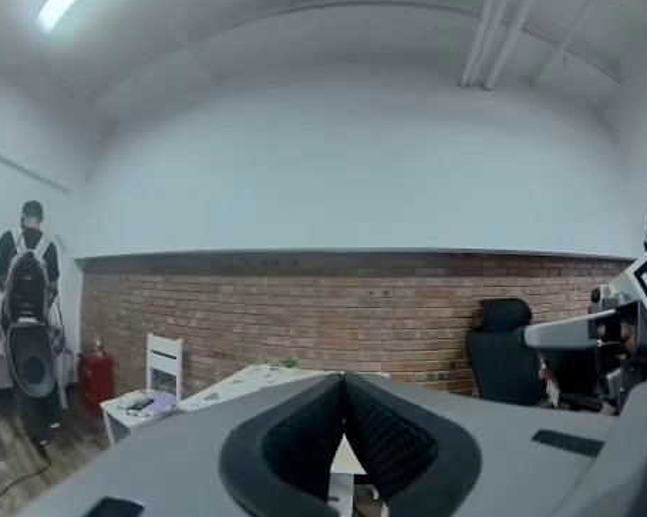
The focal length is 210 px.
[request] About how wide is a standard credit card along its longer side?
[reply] A standard credit card is about 8.6 centimetres along its longer side.
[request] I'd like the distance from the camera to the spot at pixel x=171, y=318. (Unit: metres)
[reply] 1.33
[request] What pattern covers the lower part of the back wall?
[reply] Reddish-brown brickwork
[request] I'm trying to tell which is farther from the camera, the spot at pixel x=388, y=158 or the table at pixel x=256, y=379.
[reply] spot at pixel x=388, y=158
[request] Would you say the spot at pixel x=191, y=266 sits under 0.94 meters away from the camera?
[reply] No
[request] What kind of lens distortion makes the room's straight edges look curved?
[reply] Wide-angle fisheye distortion
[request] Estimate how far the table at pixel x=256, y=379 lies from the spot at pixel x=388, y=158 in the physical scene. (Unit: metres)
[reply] 1.39
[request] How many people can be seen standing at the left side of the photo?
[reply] One
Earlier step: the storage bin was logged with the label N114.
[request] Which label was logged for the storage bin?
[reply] N114
